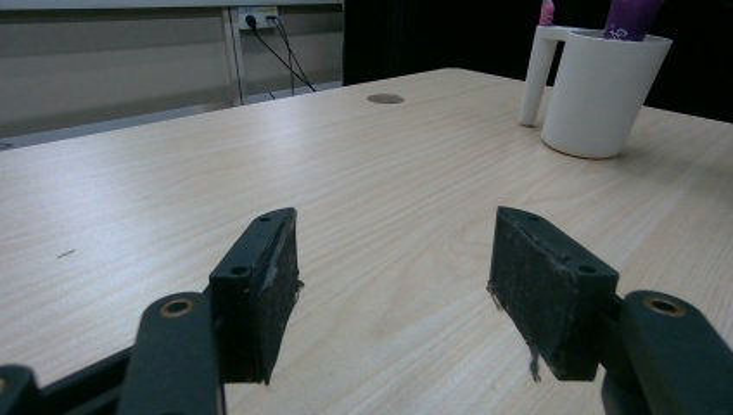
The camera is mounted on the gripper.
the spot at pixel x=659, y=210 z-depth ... 0.26 meters
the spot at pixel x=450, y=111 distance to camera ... 0.45 meters
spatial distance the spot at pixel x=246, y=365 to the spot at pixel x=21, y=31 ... 1.52 meters
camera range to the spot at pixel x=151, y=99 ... 1.40 meters
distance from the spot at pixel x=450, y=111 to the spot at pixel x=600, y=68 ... 0.18 meters
